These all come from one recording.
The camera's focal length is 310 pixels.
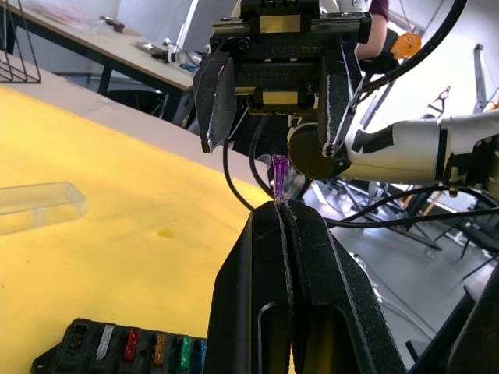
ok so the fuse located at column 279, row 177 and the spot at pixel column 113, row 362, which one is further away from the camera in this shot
spot at pixel column 113, row 362
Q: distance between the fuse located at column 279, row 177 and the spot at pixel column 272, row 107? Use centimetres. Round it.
9
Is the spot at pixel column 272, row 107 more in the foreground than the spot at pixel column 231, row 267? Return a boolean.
false
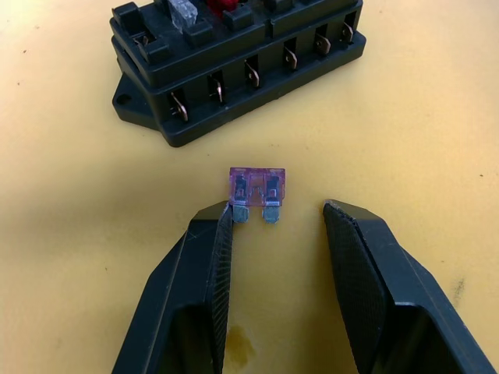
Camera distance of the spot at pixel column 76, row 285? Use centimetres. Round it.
9
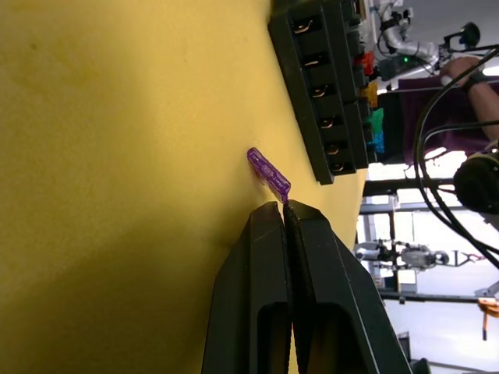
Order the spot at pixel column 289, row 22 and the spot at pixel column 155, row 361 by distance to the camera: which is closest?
spot at pixel column 155, row 361
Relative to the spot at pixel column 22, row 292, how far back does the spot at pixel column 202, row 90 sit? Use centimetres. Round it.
4
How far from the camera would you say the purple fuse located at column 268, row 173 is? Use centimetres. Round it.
10
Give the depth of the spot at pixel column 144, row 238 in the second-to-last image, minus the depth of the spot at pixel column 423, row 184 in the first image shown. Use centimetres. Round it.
-21
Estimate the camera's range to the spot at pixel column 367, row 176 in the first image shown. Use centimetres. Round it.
33
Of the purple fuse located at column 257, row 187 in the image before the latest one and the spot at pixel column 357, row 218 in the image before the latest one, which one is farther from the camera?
purple fuse located at column 257, row 187 in the image before the latest one
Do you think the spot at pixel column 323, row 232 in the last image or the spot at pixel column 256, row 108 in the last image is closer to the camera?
spot at pixel column 323, row 232 in the last image
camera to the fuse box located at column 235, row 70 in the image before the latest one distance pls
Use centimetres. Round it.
11
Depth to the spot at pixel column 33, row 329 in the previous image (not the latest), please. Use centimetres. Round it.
9
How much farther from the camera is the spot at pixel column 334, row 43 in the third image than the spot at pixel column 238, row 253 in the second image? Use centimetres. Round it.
3
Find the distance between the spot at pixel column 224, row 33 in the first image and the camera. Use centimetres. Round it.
16
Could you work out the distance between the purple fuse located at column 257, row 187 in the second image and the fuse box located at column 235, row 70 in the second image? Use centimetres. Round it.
4
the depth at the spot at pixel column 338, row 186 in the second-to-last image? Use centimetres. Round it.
11
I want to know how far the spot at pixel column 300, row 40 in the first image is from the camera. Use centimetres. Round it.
15
